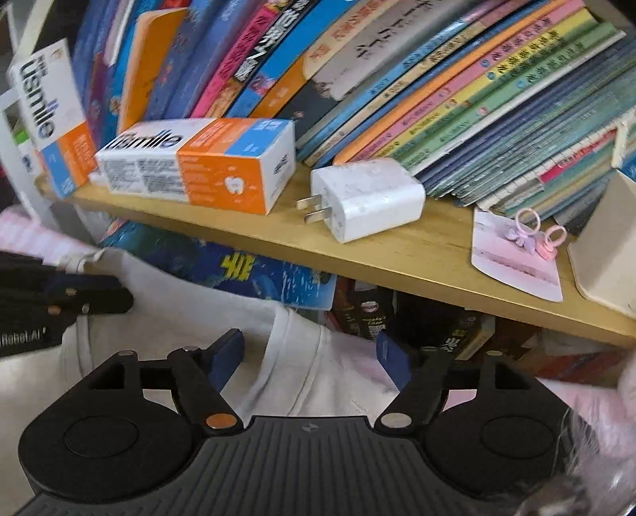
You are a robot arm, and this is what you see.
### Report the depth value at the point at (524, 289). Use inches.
5.0

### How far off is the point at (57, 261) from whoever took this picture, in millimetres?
199

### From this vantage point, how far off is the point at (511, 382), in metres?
0.067

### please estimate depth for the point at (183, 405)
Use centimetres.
6.2

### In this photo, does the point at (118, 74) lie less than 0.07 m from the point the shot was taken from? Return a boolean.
False

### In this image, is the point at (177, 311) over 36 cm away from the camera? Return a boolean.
False

